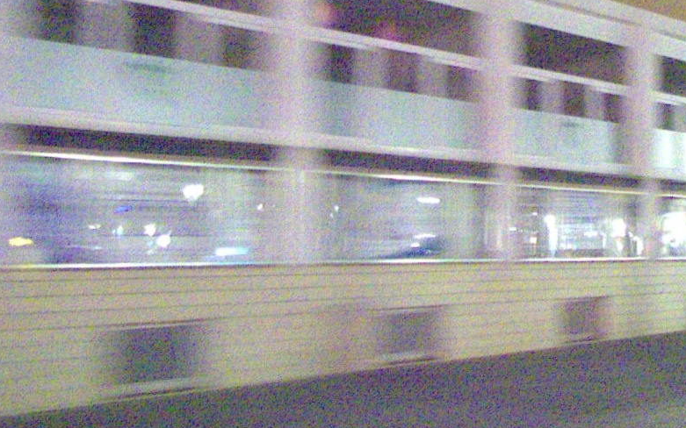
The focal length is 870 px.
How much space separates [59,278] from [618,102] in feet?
27.6

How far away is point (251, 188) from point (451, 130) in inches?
111

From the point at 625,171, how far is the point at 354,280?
475cm

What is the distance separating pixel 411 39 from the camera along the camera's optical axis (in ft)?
39.4

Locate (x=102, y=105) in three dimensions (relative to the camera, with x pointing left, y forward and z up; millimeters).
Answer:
(2107, 7816, 916)

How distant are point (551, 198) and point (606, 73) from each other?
2.93 m

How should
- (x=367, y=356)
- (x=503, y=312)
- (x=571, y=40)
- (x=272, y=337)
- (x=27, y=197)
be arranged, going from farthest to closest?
(x=571, y=40), (x=503, y=312), (x=367, y=356), (x=272, y=337), (x=27, y=197)

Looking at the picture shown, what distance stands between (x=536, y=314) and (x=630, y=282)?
193 centimetres

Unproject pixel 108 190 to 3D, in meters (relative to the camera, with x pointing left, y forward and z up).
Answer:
(2.04, 7.77, 0.19)

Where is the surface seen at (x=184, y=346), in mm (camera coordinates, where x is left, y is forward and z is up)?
(1425, 7957, -1155)

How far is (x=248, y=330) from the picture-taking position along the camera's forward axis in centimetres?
840

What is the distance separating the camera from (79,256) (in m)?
7.65

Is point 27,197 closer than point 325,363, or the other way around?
point 27,197

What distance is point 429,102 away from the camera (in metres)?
9.93

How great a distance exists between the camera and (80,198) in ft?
25.1

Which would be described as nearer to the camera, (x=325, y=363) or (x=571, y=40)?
(x=325, y=363)

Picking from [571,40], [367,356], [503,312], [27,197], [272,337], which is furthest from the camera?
[571,40]

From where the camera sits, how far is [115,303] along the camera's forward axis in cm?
765

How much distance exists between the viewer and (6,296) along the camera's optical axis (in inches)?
281

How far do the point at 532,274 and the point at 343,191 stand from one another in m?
2.90

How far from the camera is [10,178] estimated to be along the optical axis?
23.9 ft

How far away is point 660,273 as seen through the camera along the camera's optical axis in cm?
1224

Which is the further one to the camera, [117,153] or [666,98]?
[666,98]
